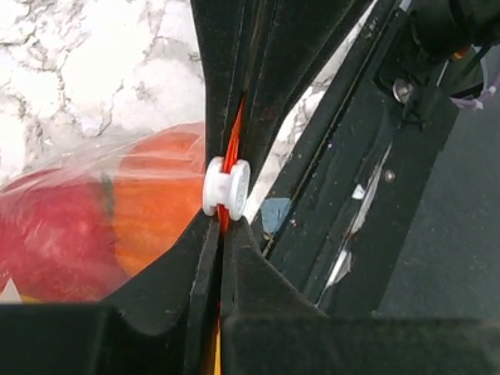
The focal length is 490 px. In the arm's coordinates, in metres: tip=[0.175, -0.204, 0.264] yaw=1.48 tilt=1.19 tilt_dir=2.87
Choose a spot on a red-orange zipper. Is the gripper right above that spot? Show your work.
Red-orange zipper: pixel (235, 133)
Where the gripper would land: (93, 272)
Error right in the picture: about -0.007 m, after correcting for the viewing angle (in raw pixels, the point is right of the landing spot)
Error up in the picture: about 0.021 m
Picture right, in the arm's axes = (cos(yaw), sin(yaw)) = (cos(1.48), sin(1.48)) = (0.091, 0.996)
Picture up, in the arm's axes = (-sin(yaw), cos(yaw)) = (-0.996, 0.091)
Move = error right * picture right + error up * picture up = -0.007 * (0.091, 0.996) + 0.021 * (-0.996, 0.091) = (-0.022, -0.005) m
Goal = tip + move = (0.175, -0.204) + (-0.022, -0.005) = (0.153, -0.209) m
Distance to move = sqrt((-0.022)^2 + (-0.005)^2) = 0.023 m
Lined up (within 0.02 m)? 0.023 >= 0.02, so no
